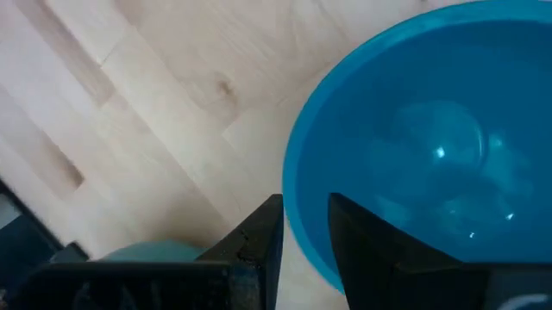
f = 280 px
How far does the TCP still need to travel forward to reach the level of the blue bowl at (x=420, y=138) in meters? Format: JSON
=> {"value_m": 0.066}
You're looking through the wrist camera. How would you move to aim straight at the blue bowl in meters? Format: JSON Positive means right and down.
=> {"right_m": 0.077, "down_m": -0.007}
